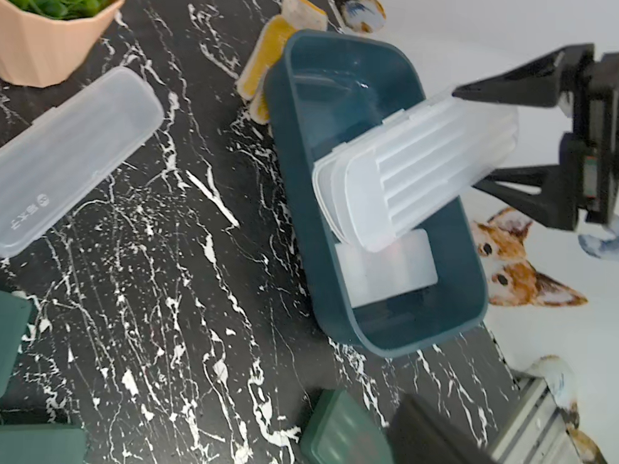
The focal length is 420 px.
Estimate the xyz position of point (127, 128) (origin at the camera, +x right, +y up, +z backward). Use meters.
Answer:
(-0.177, 0.094, -0.376)

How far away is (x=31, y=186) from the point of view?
0.303m

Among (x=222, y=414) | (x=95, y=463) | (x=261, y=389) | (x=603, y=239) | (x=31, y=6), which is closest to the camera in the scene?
(x=31, y=6)

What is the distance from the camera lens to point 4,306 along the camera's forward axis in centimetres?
27.4

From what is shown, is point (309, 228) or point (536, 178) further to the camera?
point (309, 228)

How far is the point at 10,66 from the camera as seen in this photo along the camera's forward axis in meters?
0.290

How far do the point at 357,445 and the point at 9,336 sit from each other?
1.147ft

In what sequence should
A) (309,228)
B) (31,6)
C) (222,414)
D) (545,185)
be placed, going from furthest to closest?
(309,228)
(222,414)
(545,185)
(31,6)

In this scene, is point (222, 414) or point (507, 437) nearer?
point (222, 414)

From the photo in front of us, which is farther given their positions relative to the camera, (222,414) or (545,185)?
(222,414)

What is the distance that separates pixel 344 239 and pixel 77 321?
9.18 inches

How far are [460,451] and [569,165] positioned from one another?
309mm

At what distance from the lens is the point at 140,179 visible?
1.295ft

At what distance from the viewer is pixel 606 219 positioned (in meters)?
0.357

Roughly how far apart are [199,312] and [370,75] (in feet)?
1.350

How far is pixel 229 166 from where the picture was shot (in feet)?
1.555

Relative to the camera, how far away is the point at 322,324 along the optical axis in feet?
1.603

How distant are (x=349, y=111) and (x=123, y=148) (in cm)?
35.1

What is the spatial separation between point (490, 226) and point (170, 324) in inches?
21.31

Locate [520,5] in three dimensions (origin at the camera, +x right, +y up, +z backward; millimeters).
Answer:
(266, 283, -620)

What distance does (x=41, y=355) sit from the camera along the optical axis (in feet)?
1.006

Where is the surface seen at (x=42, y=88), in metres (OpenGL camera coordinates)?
(-0.253, 0.128, -0.344)

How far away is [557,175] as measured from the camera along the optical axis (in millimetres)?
360
